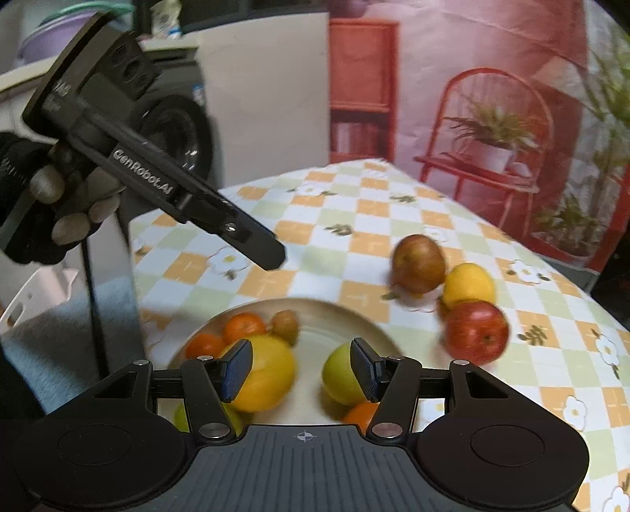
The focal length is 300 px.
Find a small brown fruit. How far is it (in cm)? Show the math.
Pixel: (285, 324)
Endpoints: (272, 316), (299, 332)
Apparent size = √((299 - 272)² + (332 - 316)²) = 31 px
True size ≈ 2.7 cm
Depth = focal length × true size / apparent size = 300 × 2.7 / 31 = 26.1 cm
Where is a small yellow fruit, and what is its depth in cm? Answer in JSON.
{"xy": [468, 285], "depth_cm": 25.7}
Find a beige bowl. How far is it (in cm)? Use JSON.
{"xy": [315, 315], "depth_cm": 27.0}
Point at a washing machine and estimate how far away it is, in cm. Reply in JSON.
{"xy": [177, 130], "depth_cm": 110.8}
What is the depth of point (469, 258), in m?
0.367
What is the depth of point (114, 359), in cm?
25.5
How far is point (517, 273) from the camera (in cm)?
34.1
